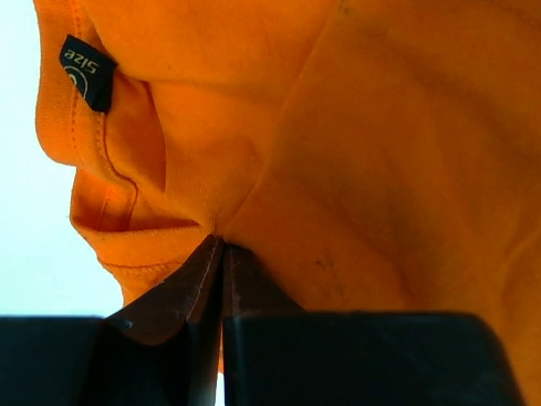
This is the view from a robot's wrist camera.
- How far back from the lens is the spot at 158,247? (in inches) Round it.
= 6
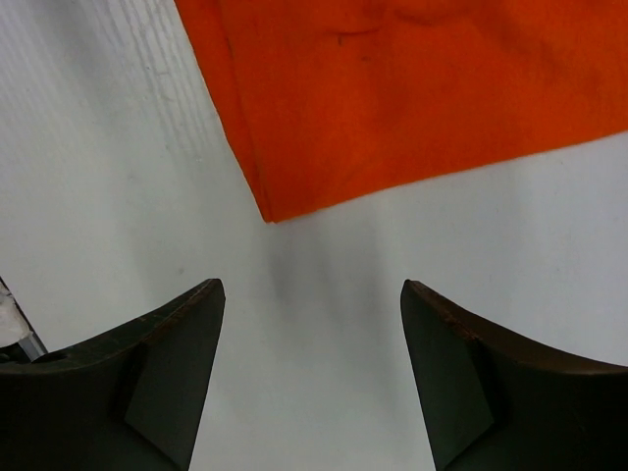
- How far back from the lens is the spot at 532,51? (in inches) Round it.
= 7
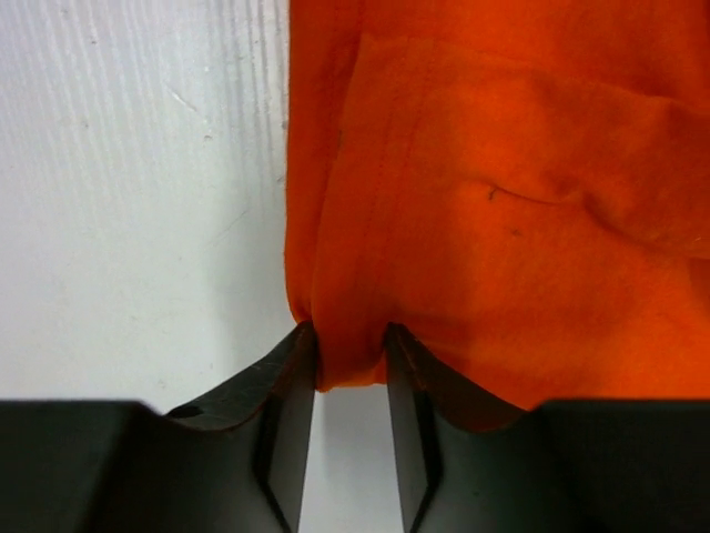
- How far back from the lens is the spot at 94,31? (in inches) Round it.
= 5
